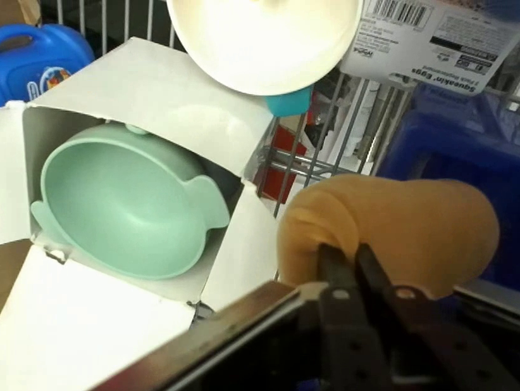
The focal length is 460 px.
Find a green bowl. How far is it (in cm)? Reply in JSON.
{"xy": [130, 206], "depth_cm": 35.2}
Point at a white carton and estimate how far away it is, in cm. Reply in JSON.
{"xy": [88, 317], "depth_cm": 35.8}
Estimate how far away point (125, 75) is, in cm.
33.5
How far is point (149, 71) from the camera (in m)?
0.346
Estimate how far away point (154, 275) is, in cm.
34.9
